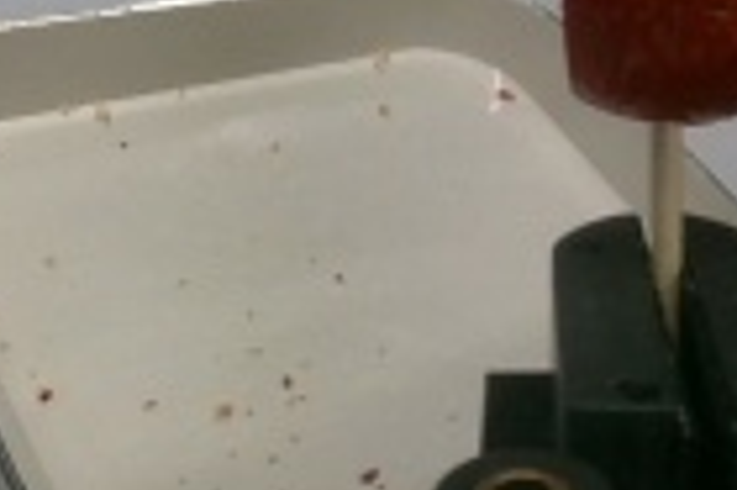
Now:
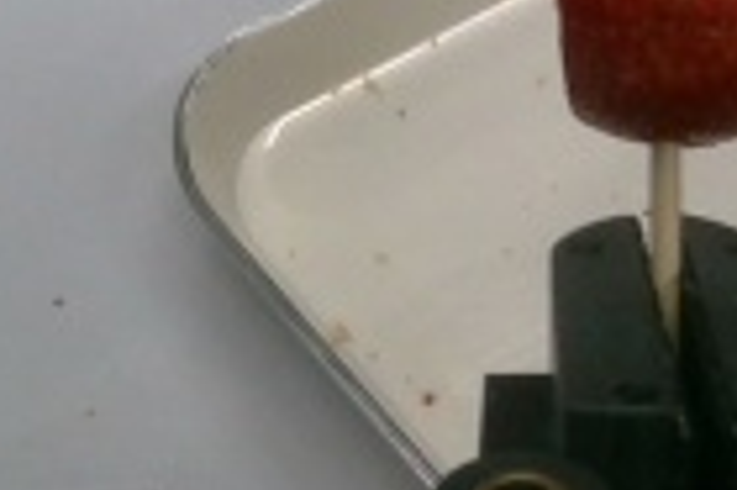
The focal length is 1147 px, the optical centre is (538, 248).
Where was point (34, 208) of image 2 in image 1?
out of view
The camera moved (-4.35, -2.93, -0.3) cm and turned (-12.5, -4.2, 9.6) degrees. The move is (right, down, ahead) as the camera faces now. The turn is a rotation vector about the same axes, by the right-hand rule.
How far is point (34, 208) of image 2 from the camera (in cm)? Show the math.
Match in image 1: out of view, so can't triangulate
Depth ≈ 20.0 cm
